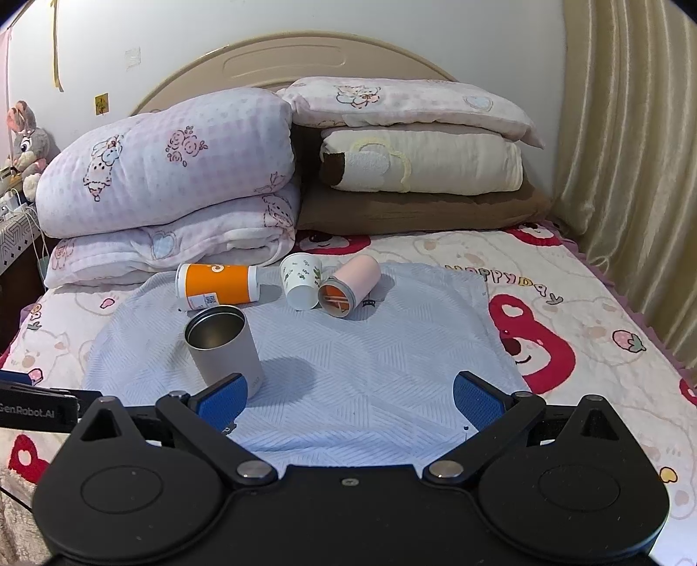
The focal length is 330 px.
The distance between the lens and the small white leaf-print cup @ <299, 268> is fifty-one centimetres.
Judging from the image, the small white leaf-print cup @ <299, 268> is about ten centimetres long.
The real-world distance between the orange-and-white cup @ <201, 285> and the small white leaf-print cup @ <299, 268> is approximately sixteen centimetres.
